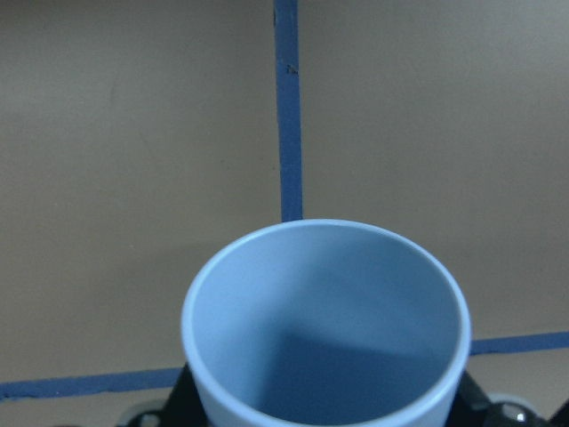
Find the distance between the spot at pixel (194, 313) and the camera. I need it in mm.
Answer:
113 millimetres from the camera.
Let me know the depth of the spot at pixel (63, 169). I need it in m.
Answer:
0.174 metres or so.
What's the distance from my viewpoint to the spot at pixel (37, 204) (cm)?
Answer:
About 17.5 centimetres from the camera.
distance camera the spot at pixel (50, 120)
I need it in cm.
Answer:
17.0 centimetres from the camera.
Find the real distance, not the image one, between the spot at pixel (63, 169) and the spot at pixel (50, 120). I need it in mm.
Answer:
About 20 millimetres.
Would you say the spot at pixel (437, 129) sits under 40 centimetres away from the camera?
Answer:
yes
